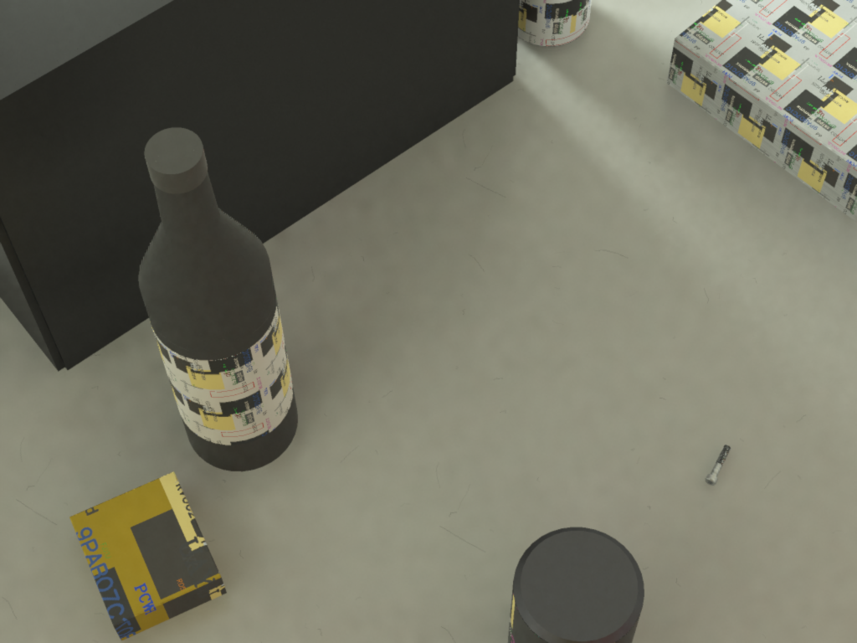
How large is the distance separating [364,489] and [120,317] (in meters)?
0.21

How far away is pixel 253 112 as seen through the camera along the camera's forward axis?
100.6cm

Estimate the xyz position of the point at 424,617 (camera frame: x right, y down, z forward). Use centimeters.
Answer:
(-0.2, 18.7, 97.8)

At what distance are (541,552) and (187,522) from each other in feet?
0.79

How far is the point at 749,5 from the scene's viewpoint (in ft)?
3.83

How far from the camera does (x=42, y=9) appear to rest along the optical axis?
87.9 cm

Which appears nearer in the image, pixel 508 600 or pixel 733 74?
pixel 508 600

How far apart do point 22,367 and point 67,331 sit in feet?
0.19

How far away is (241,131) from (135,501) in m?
0.25

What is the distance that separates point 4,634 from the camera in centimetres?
97.6

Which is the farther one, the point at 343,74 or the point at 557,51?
the point at 557,51

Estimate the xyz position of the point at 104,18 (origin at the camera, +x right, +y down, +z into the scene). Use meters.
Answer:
(-0.183, -0.171, 0.875)

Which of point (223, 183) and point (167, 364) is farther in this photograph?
point (223, 183)

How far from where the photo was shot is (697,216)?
1.13m

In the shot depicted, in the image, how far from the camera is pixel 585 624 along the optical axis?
0.86 meters

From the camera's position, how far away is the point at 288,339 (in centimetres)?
108.4

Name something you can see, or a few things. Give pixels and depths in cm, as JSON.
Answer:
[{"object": "bolt", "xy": [717, 466], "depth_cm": 102.2}, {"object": "box", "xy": [147, 556], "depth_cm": 97.1}]

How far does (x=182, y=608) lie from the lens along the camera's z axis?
38.35 inches
